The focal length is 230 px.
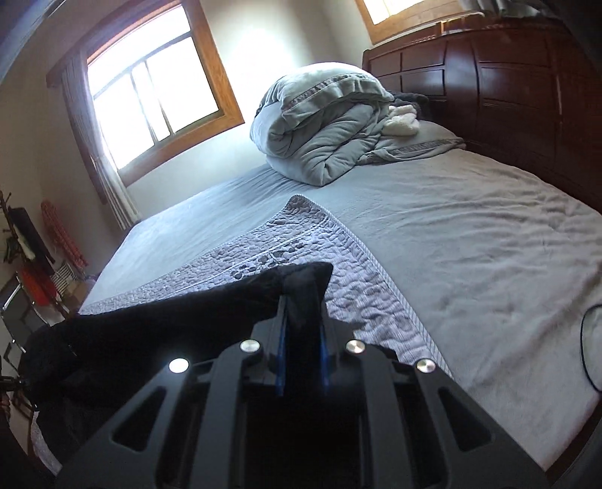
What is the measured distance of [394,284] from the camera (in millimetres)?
322

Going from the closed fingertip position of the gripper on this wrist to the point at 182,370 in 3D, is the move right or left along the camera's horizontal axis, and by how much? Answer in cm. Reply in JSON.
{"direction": "left", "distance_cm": 4.1}

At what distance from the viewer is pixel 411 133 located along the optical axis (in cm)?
67.2

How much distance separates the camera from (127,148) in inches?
59.24

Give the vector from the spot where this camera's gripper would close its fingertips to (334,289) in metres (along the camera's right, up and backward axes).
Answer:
(0.048, -0.027, -0.222)

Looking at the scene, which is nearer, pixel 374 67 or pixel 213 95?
pixel 374 67

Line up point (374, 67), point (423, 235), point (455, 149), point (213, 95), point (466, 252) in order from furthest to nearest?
point (213, 95), point (374, 67), point (455, 149), point (423, 235), point (466, 252)

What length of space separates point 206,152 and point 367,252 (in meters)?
1.704

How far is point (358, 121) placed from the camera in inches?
28.80

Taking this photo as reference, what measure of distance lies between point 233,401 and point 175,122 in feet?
6.961

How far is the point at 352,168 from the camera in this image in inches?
29.81

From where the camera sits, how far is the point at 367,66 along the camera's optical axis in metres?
1.089

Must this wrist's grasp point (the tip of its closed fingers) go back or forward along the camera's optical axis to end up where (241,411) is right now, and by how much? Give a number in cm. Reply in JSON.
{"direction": "back", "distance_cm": 8.0}

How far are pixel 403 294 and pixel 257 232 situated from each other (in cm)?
43.4

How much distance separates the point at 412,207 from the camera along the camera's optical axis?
0.460 metres

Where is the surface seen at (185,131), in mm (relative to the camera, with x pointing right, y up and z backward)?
(-972, 969, -1566)

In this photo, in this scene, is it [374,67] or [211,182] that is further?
[211,182]

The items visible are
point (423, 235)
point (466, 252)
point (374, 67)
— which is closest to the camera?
point (466, 252)

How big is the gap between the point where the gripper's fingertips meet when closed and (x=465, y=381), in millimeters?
211

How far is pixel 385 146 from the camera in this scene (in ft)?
2.329

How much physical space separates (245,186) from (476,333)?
3.524 ft

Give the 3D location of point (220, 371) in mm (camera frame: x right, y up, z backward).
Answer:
(-26, -39, -63)

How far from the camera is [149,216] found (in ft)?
5.617

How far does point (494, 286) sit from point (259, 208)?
27.33 inches

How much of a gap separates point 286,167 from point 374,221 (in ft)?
1.640

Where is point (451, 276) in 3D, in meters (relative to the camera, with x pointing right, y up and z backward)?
(0.221, -0.042, -0.289)
